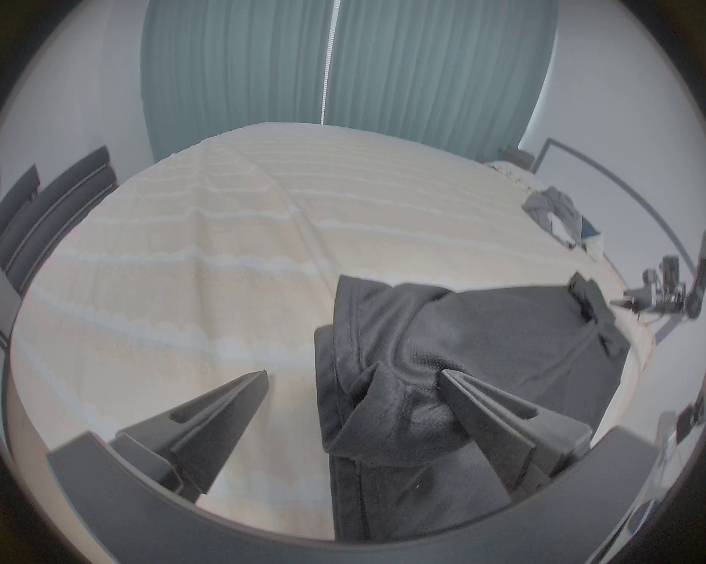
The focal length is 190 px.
Question: Does the spot at (279, 303) lie beyond 60 mm of the camera?
A. No
B. Yes
Answer: B. Yes

Question: closer one? the spot at (275, 398) / the spot at (320, 203)
A. the spot at (275, 398)
B. the spot at (320, 203)
Answer: A. the spot at (275, 398)

Question: From the spot at (320, 203), how far is the spot at (243, 305)?
A. 41 mm
B. 167 mm
C. 83 mm
D. 337 mm
Answer: B. 167 mm

Question: Which has the larger distance to the camera, the spot at (451, 194) or the spot at (240, 296)?
A. the spot at (451, 194)
B. the spot at (240, 296)
Answer: A. the spot at (451, 194)

